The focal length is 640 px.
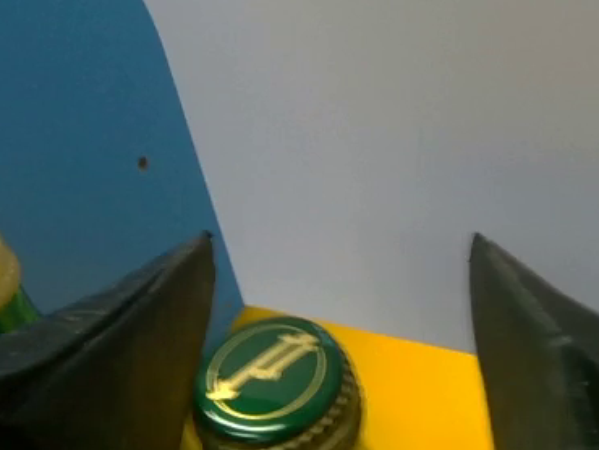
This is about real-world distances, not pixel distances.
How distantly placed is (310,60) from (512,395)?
0.353m

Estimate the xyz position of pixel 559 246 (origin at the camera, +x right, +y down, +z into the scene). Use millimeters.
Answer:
(174, 15, 415)

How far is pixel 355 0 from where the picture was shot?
379 millimetres

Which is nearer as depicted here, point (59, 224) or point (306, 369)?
point (306, 369)

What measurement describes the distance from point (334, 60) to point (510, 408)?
342 millimetres

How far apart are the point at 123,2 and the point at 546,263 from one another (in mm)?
316

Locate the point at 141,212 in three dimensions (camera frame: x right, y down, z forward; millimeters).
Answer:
(-71, -6, 299)

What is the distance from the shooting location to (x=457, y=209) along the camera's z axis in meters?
0.439

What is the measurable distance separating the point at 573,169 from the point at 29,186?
297 millimetres

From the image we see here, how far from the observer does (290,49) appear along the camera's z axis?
0.427 meters

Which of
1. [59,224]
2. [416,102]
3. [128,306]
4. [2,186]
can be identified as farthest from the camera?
[416,102]

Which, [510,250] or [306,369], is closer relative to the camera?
[306,369]

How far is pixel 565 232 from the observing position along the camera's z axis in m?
0.405

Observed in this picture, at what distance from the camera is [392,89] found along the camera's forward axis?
1.327 ft

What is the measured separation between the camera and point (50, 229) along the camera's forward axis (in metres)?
0.254

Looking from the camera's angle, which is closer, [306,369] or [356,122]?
[306,369]

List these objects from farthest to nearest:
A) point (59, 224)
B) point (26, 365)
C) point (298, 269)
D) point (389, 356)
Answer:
point (298, 269)
point (389, 356)
point (59, 224)
point (26, 365)

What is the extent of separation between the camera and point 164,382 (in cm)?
11.8

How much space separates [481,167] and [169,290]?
326 mm

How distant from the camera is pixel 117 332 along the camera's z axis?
9.7 cm

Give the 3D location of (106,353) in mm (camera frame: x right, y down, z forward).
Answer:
(-27, 18, 93)

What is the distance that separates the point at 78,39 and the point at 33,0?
0.95 inches

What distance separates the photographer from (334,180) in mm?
483
